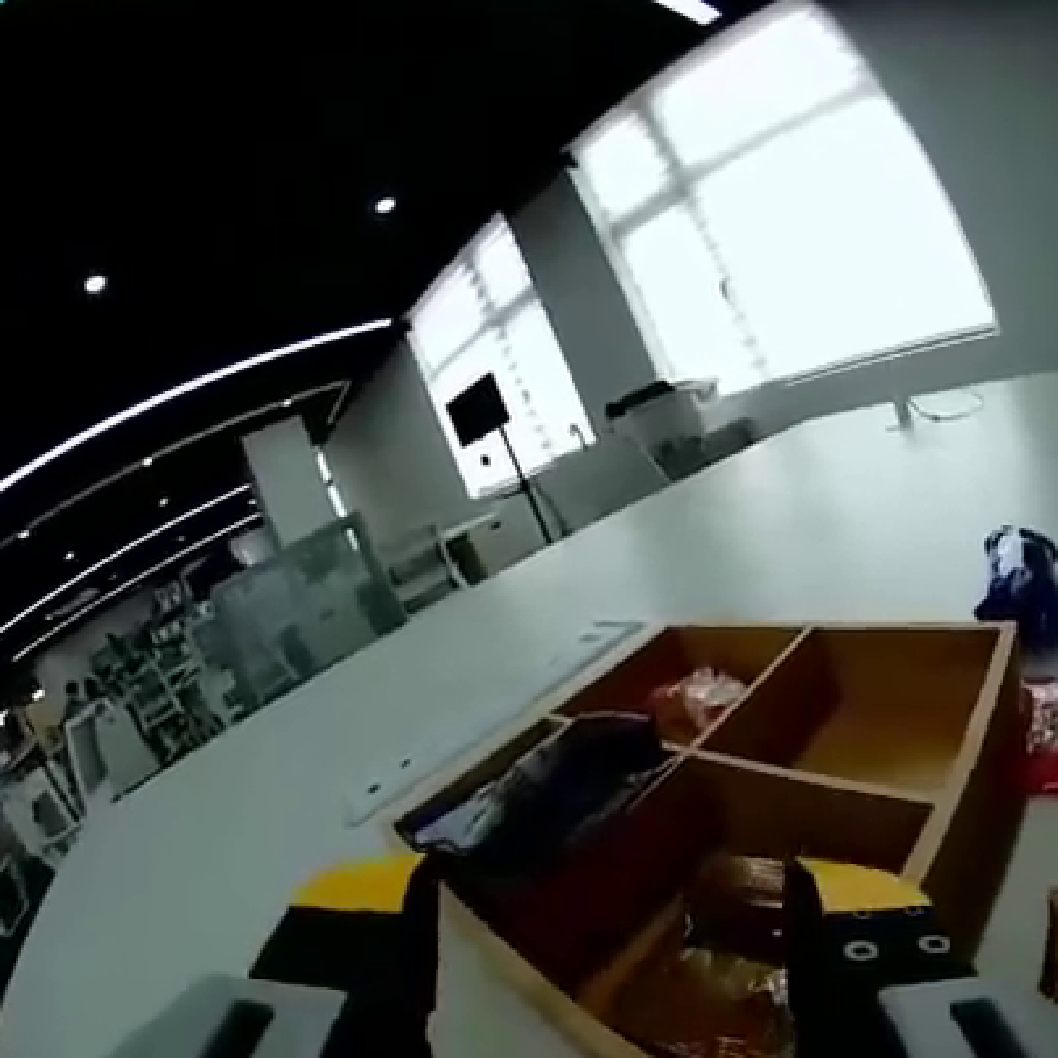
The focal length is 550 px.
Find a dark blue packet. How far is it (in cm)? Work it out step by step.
Location: (544, 788)
Edges: (517, 759), (569, 842)
Size in the image = sqrt((569 - 517)^2 + (842 - 759)^2) = 98 px
Real size ≈ 3.2 cm
Distance = focal length * real size / size in the image = 550 * 3.2 / 98 = 18.0 cm
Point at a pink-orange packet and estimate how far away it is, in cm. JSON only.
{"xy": [699, 702], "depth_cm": 25.8}
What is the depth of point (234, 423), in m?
4.18
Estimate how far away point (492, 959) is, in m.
0.13
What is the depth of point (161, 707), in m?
3.50
